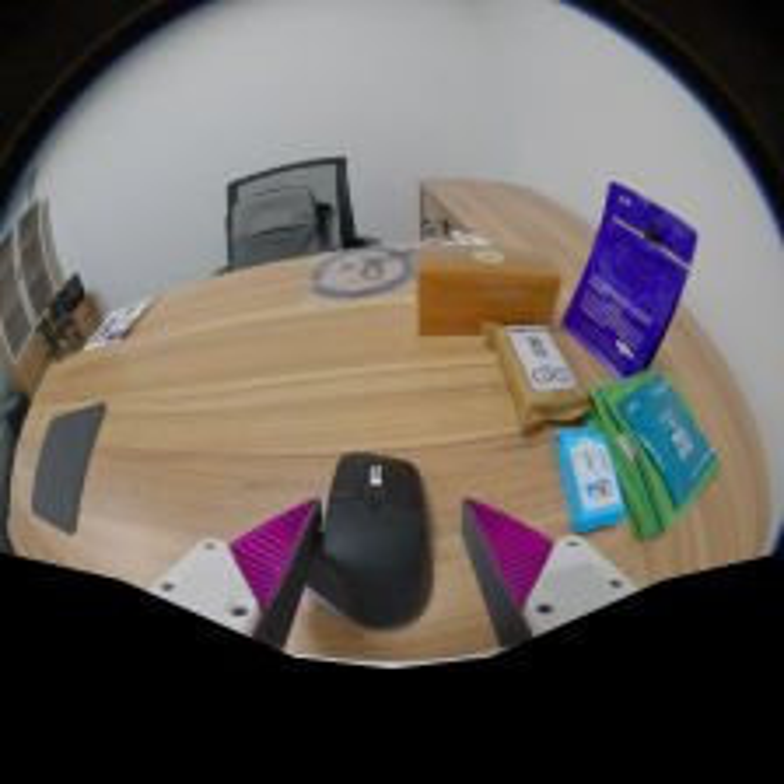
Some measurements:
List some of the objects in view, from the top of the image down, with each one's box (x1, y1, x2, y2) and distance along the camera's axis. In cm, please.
1. black office chair: [217, 158, 378, 273], 74.6 cm
2. orange-brown box: [413, 245, 564, 336], 28.3 cm
3. brown paper package: [480, 322, 592, 434], 22.2 cm
4. blue wet wipes pack: [556, 427, 626, 532], 19.0 cm
5. black computer mouse: [308, 452, 430, 630], 14.1 cm

